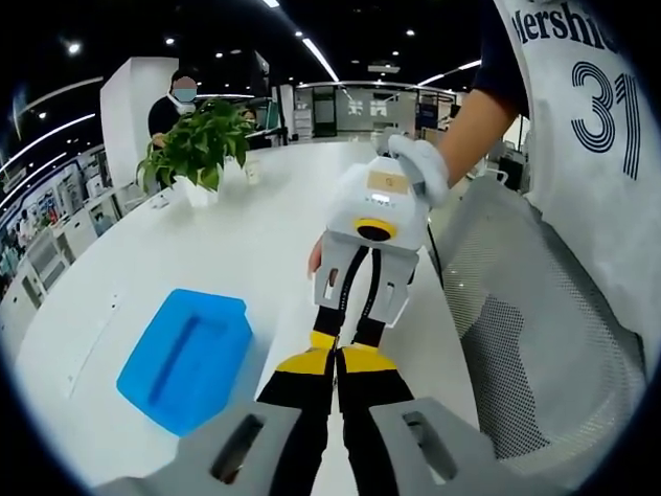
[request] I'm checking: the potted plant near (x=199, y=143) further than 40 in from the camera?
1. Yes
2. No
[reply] 2
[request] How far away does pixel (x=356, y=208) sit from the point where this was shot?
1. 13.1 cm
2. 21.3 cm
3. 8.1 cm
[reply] 1
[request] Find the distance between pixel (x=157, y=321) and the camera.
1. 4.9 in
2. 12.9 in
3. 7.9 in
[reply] 3
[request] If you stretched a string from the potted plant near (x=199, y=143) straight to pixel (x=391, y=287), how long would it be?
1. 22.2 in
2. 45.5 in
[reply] 1
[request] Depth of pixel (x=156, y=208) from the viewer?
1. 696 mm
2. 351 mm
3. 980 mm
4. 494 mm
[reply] 1
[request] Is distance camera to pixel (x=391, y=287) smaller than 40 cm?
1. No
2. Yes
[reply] 2
